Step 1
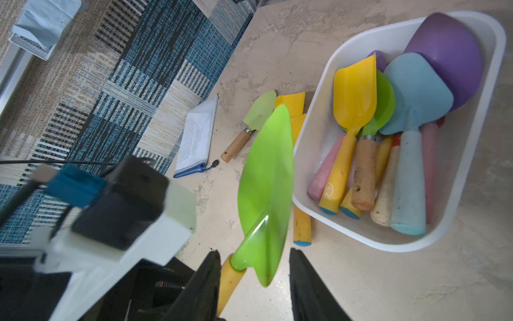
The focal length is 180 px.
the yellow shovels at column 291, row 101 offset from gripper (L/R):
right: 7cm
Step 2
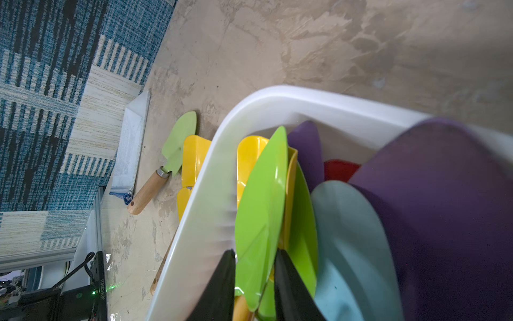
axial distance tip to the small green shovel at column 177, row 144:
21cm
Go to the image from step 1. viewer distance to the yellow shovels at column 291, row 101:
35cm
